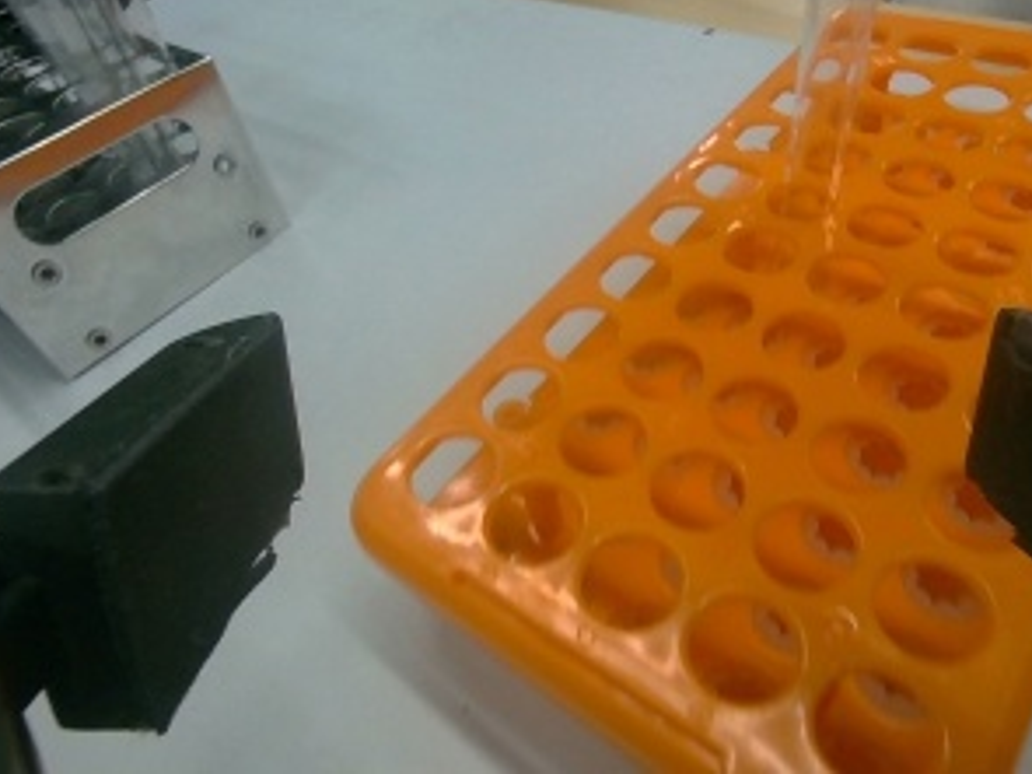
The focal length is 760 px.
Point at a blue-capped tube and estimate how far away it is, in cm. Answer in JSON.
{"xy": [830, 12], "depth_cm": 15.7}
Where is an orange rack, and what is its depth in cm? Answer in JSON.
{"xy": [676, 502], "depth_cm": 14.6}
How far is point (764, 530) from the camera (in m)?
0.139
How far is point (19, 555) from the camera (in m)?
0.061
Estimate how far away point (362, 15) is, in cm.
45.8
